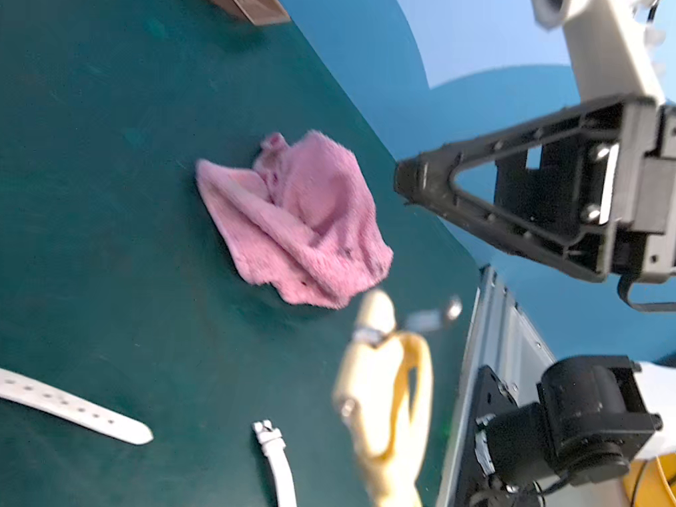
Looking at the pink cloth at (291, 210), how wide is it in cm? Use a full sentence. In reality, the pink cloth at (291, 210) is 10.4cm wide.
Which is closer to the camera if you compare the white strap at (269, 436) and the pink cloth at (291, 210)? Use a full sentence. Between the white strap at (269, 436) and the pink cloth at (291, 210), the one that comes first in depth is the white strap.
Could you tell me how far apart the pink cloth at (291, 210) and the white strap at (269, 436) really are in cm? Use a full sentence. The vector from the pink cloth at (291, 210) to the white strap at (269, 436) has a length of 14.7cm.
